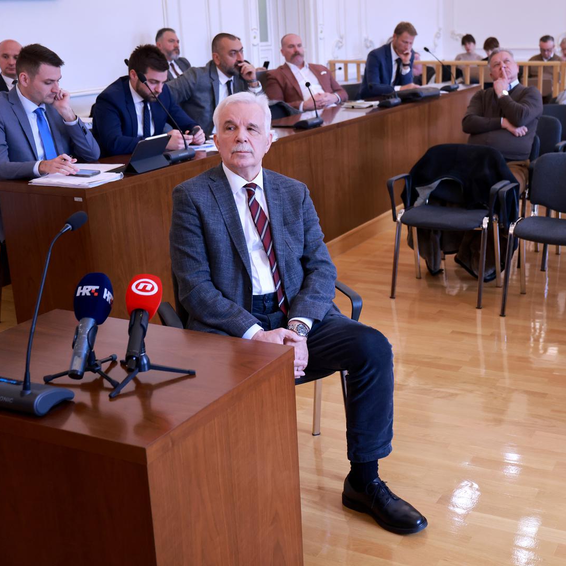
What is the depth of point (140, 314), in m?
1.815
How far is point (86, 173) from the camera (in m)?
3.369
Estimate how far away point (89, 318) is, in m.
1.771
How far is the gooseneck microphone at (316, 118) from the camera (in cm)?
493.8
